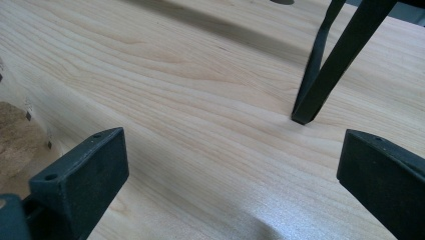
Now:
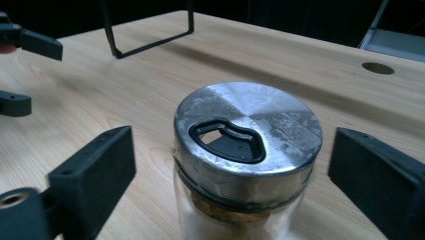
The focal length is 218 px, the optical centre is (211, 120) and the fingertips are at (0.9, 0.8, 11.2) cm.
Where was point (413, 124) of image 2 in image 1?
[288, 50]
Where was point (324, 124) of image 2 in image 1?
[194, 48]
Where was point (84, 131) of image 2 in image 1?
out of view
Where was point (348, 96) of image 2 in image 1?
[235, 22]
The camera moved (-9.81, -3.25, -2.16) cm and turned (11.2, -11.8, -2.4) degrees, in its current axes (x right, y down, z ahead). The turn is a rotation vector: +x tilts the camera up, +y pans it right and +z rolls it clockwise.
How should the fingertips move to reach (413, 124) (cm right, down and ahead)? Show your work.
Same point in image 1: (288, 50)
Lens distortion: small
With the camera's turn undone = (288, 50) rotated by (-11.2, 11.8, 2.4) degrees = (341, 95)
Parallax in x = 341 − 413 = -72 px
Pixels from centre = 341 − 211 = 130 px
Depth = (focal length × move right − pixels from centre × move ahead) ÷ parallax = (218 × (-9.81) − 130 × (-2.16)) ÷ (-72) = (-2138.58 − (-280.8)) ÷ (-72) = -1857.78 ÷ (-72) = 25.8 cm
Right of the camera ≈ 24.1 cm
Down from the camera ≈ 0.4 cm
From the fingertips = (right, down, depth) − fingertips = (24.1, 0.4, 25.8) − (0.9, 0.8, 11.2) = (23.2, -0.4, 14.6) cm
Would the fingertips close on that exact spot? no
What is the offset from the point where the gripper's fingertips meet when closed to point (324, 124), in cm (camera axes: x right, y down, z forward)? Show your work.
Same point in image 1: (194, 48)
Lens distortion: small
With the camera's turn undone = (194, 48) rotated by (-11.2, 11.8, 2.4) degrees = (241, 93)
Parallax in x = 241 − 324 = -83 px
Pixels from centre = 241 − 211 = 30 px
Depth = (focal length × move right − pixels from centre × move ahead) ÷ parallax = (218 × (-9.81) − 30 × (-2.16)) ÷ (-83) = (-2138.58 − (-64.8)) ÷ (-83) = -2073.78 ÷ (-83) = 25.0 cm
Right of the camera = (x − centre x) × depth ÷ focal length = (324 − 211) × 25.0 ÷ 218 = 13.0 cm
Down from the camera = (y − centre y) × depth ÷ focal length = (124 − 120) × 25.0 ÷ 218 = 0.5 cm
From the fingertips = (right, down, depth) − fingertips = (13.0, 0.5, 25.0) − (0.9, 0.8, 11.2) = (12.1, -0.3, 13.8) cm
Would the fingertips close on that exact spot? no
